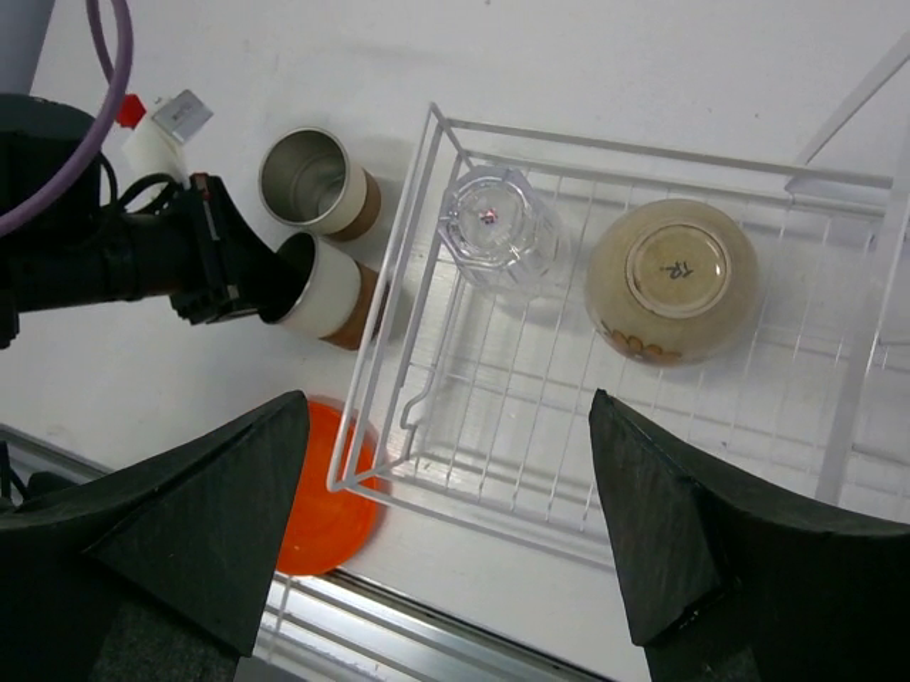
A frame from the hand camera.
* **the beige bowl physical width (cm):** 10.3
* **the dish rack depth estimate (cm):** 46.9
* **the beige bowl camera distance (cm):** 33.4
* **measured depth of the cup @ <320, 192> (cm):** 47.0
